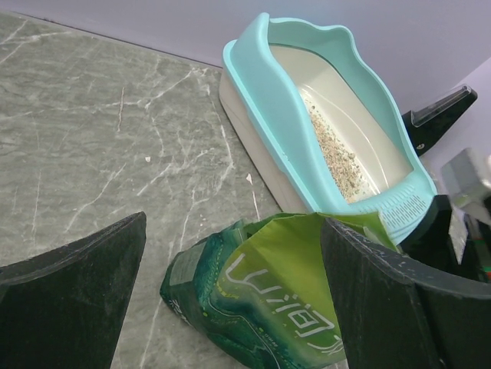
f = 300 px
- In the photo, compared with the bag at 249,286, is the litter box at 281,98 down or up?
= up
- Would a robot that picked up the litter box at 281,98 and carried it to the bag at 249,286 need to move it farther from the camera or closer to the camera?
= closer
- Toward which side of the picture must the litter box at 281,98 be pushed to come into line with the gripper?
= left
